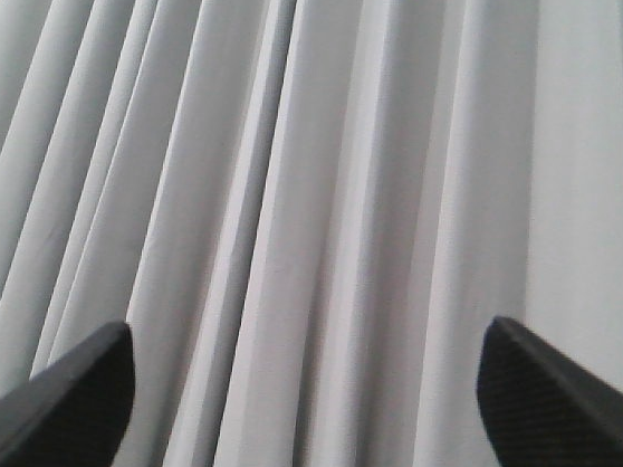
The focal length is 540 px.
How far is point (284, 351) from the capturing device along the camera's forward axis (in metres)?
0.675

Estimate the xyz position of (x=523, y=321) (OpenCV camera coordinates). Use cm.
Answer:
(23.5, 9.7, 61.2)

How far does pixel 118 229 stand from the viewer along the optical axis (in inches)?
31.57

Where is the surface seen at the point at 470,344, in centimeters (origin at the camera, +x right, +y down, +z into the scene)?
(17.3, 12.0, 60.1)

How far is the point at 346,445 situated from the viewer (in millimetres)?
618

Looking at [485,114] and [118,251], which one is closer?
[485,114]

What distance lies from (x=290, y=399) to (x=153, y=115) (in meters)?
0.468

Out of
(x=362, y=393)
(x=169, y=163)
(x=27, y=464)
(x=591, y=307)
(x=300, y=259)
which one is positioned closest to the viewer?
(x=27, y=464)

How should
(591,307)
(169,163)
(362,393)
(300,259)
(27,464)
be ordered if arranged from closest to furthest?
1. (27,464)
2. (591,307)
3. (362,393)
4. (300,259)
5. (169,163)

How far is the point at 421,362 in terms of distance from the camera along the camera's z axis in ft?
2.021

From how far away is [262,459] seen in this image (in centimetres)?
64.2

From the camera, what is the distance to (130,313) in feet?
2.366

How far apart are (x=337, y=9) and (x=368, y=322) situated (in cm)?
45.5

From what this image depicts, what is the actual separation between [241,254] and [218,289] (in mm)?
55

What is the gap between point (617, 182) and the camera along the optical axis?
1.826 ft

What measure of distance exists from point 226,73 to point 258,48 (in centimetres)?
6.5

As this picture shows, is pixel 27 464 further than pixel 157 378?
No

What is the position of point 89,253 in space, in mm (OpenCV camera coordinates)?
(-313, 27, 781)

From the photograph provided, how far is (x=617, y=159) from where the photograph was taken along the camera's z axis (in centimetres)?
56.0

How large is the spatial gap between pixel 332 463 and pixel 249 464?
9.6 cm

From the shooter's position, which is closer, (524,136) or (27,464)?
(27,464)

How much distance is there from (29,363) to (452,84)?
702 mm

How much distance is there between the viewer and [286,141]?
0.722 m
